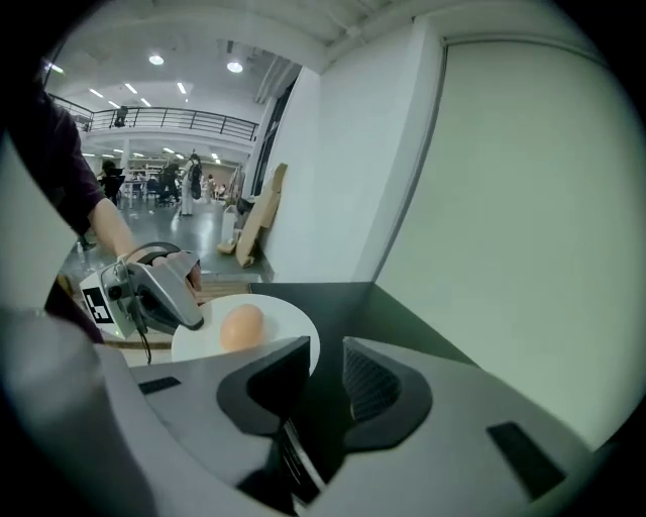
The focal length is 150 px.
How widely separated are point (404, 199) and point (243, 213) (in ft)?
9.208

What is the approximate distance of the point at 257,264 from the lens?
1.844 meters

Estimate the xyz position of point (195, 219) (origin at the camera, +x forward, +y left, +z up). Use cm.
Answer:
(267.5, 284.0, 89.2)

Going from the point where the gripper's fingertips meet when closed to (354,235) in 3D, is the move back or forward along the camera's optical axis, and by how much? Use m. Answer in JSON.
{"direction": "forward", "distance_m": 0.606}

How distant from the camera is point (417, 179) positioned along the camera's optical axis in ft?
2.047

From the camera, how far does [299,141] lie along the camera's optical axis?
1.325 metres

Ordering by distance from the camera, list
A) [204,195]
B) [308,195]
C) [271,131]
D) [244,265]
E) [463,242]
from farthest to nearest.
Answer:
[204,195], [271,131], [244,265], [308,195], [463,242]

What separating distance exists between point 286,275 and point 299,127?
63.10 inches

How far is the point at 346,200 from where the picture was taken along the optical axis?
0.771 m

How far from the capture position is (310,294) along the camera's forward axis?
0.975ft

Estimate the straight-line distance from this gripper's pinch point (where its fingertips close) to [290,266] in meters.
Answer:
1.219

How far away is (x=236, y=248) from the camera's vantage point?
201.2 cm

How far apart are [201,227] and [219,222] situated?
527 millimetres

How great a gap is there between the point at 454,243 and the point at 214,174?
779.4 centimetres

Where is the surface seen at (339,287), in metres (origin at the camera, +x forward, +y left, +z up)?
(0.367, -0.034, -0.065)

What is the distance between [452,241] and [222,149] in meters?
7.906

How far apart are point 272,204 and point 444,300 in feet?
5.727

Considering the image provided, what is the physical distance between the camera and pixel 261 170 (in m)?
4.147

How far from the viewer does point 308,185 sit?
1.110 metres

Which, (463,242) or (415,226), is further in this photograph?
(415,226)

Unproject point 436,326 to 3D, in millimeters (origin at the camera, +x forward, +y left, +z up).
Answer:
(537, -472, -282)

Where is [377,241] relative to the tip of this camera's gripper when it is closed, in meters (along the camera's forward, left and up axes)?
(0.589, -0.249, 0.141)

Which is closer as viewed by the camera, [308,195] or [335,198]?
[335,198]

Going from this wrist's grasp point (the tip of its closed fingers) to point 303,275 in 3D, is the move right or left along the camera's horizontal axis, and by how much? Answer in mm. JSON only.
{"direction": "left", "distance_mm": 156}

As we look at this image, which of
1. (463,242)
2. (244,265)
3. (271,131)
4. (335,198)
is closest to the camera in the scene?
(463,242)

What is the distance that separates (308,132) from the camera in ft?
3.867

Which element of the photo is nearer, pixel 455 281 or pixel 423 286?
pixel 455 281
